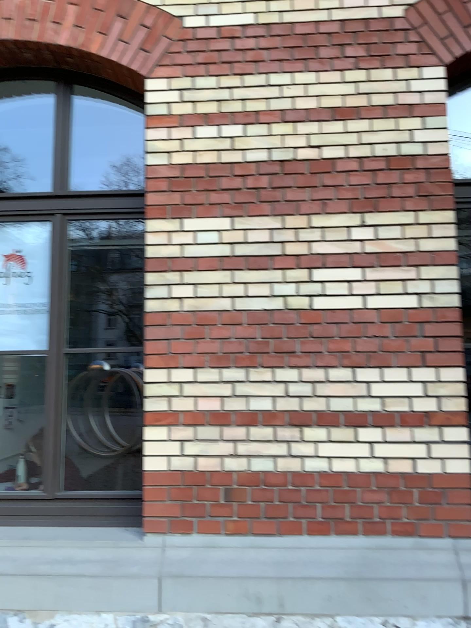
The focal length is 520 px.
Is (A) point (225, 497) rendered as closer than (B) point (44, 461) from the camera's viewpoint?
Yes

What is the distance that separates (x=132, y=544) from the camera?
247 centimetres

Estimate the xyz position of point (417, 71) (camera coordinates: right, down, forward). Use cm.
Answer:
(96, -124, 272)

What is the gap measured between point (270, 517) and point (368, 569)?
490 mm

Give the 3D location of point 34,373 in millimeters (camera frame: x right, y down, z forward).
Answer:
(-1112, 365, 2891)

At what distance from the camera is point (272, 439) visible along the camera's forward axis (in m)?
2.54

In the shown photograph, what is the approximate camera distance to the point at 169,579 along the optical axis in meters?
2.39

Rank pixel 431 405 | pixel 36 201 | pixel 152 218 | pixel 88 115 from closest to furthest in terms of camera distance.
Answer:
pixel 431 405 → pixel 152 218 → pixel 36 201 → pixel 88 115

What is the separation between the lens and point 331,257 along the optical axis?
8.63ft

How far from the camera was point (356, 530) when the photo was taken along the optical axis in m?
2.46

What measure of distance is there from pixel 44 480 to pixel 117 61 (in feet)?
7.56

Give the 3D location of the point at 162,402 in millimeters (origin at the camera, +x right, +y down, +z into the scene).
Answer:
(-360, 471, 2578)

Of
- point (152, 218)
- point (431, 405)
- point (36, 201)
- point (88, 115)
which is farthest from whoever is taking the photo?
point (88, 115)

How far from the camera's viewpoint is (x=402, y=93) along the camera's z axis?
2.71 metres

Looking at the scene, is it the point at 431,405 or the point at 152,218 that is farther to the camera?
the point at 152,218

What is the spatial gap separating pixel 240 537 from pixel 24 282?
1.84 metres

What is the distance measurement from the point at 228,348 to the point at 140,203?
1.02m

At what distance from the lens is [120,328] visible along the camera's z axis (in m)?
2.90

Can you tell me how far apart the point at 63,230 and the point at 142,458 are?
1363 millimetres

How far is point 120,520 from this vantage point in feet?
8.84

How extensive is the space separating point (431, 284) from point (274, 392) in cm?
95

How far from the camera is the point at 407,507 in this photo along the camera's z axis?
246 cm

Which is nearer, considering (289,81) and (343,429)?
(343,429)
